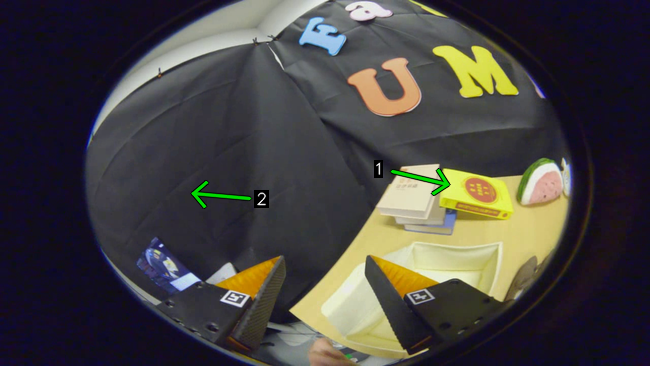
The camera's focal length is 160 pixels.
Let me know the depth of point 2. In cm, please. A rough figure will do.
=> About 55 cm.
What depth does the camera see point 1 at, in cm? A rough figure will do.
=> About 41 cm.
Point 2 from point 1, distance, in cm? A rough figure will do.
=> About 99 cm.
